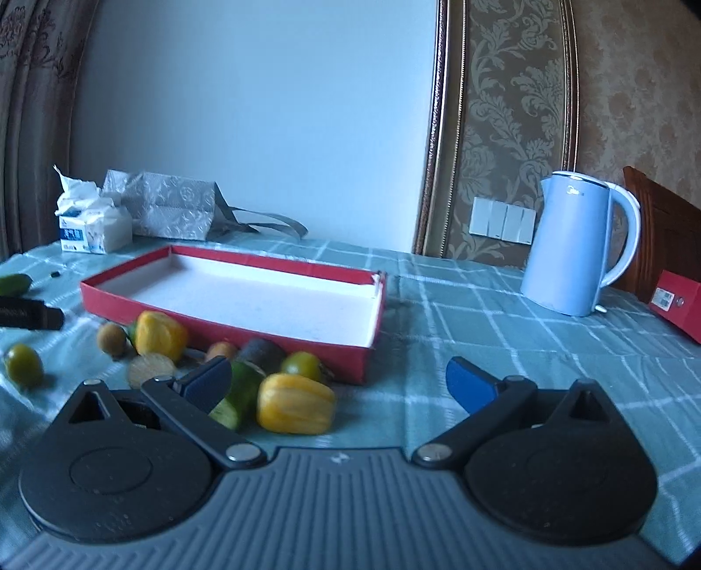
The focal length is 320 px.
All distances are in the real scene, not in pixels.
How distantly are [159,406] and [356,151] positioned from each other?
0.795 metres

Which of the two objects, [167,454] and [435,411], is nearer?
[167,454]

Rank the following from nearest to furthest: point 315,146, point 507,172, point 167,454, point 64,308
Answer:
point 167,454 < point 64,308 < point 507,172 < point 315,146

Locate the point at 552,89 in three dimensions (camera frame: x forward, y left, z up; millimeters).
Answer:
(595, -547, 486)

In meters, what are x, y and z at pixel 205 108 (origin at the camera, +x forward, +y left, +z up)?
(0.786, 0.380, 0.489)

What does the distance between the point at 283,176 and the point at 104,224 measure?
0.483 metres

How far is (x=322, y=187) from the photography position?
0.816 metres

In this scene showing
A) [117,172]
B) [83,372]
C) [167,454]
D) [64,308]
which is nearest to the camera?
[167,454]

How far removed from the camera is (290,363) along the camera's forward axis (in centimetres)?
21.9

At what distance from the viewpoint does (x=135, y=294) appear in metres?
0.342

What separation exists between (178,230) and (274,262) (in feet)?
0.888

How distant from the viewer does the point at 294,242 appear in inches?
26.13

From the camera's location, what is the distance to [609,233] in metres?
0.400

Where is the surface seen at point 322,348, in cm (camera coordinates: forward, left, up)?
(23.9, 1.2, -5.2)

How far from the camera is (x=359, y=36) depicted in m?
0.678

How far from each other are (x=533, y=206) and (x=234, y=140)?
0.803 metres

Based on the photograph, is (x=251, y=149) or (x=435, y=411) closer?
(x=435, y=411)

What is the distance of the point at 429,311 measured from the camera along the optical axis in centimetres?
40.3

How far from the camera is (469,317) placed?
0.394 meters

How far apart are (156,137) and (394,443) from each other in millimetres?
1025

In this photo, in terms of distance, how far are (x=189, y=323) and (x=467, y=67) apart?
78.1cm

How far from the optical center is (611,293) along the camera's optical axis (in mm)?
575

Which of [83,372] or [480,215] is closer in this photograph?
[83,372]
